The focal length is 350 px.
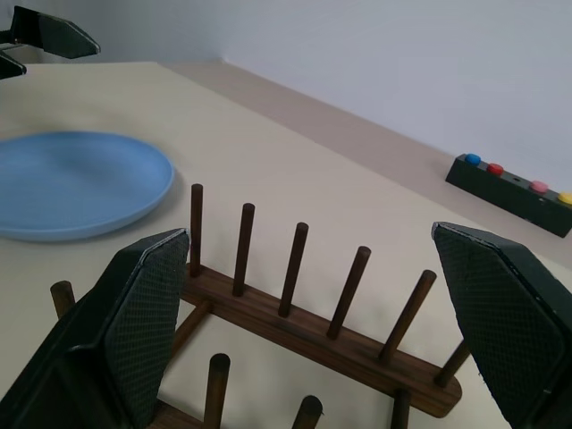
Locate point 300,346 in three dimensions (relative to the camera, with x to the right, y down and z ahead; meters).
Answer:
(0.013, 0.083, 0.221)

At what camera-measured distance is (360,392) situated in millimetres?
207

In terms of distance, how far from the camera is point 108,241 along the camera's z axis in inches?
11.16

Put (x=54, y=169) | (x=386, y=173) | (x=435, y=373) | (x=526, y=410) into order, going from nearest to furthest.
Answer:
1. (x=526, y=410)
2. (x=435, y=373)
3. (x=54, y=169)
4. (x=386, y=173)

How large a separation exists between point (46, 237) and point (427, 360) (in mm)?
283

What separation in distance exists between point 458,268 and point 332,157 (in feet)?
1.414

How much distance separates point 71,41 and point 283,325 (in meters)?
0.271

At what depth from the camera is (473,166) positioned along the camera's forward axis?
1.592 ft

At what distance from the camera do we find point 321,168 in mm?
472

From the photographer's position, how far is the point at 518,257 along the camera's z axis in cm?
7.3

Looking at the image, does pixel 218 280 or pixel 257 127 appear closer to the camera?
pixel 218 280

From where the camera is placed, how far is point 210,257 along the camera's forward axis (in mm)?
285

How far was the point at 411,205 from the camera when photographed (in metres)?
0.425

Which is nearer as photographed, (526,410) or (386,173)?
(526,410)

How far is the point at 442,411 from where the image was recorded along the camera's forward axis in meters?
0.198

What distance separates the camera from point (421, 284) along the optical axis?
0.564 feet

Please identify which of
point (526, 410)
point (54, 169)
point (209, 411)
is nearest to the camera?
point (526, 410)

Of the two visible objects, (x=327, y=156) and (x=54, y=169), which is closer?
(x=54, y=169)

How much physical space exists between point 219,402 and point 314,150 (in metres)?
0.424

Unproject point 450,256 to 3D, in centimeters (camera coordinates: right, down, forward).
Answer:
(4.6, 1.1, 9.4)

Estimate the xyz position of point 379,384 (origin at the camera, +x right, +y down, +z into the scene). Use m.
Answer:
(0.059, 0.101, 0.208)

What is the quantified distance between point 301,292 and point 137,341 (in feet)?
0.683
